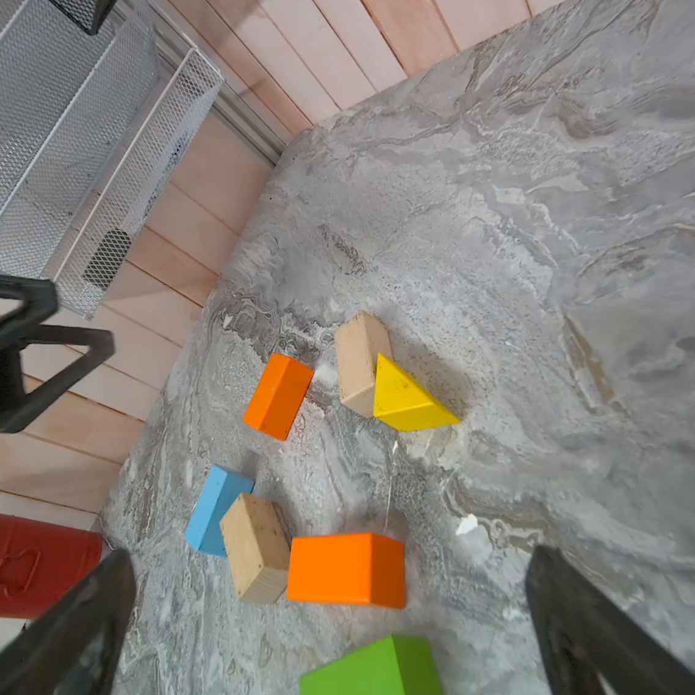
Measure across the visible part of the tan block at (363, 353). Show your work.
Physical span ≈ 6.6 cm
Edges: (360, 313), (370, 416)
Span in pixels = sqrt((370 - 360)^2 + (416 - 313)^2) = 103 px
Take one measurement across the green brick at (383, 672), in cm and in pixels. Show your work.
Physical span ≈ 5.8 cm
Edges: (310, 672), (436, 672)
Span in pixels = 436 - 310 = 126 px
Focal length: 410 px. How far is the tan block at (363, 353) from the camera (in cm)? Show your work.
Distance from the camera = focal length * physical span / span in pixels = 410 * 6.6 / 103 = 26.3 cm
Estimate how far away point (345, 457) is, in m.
0.280
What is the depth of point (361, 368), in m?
0.262
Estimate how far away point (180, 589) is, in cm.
34.6
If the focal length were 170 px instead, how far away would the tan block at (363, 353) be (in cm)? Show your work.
Distance from the camera = focal length * physical span / span in pixels = 170 * 6.6 / 103 = 10.9 cm
